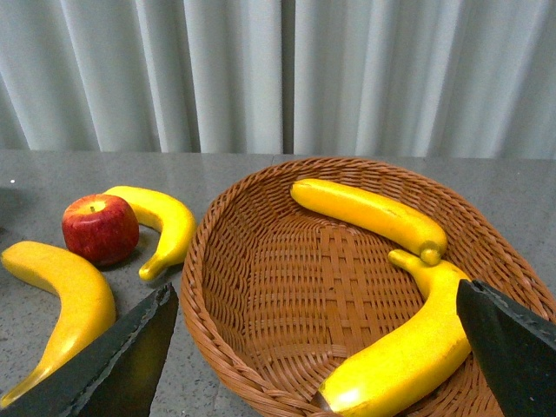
Operator: What's the sideways correction so the jaws line up with the red apple at 99,221 in centimetres? Roughly is fine.
Robot: 18 cm to the left.
Operator: gripper to the long banana at 157,208: go left or go right?
Robot: Left.
Operator: Distance of the wicker basket at 290,288 from the gripper fingertips in centimetres? Roughly is fine.
Robot: 22 cm.
Operator: Work out how far the long banana at 157,208 is from the camera's viewpoint. Report lengths in centimetres. Roughly is fine.
Robot: 39 cm.
